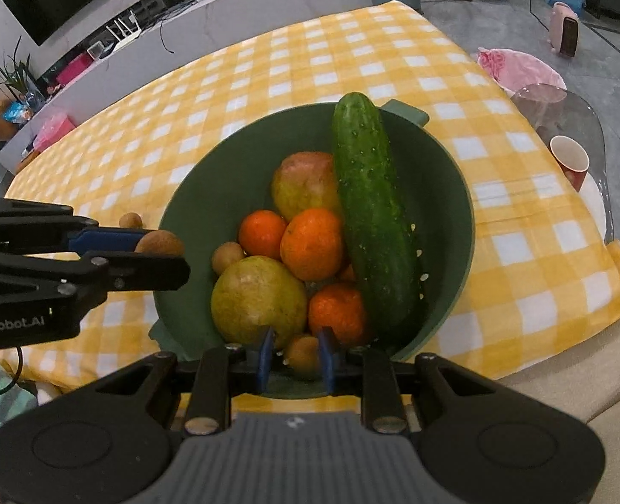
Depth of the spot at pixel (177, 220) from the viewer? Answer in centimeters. 21.4 cm
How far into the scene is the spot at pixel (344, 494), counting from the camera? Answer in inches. 1.5 in
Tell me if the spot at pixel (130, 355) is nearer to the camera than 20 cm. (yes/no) No
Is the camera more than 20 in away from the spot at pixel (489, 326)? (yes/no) No
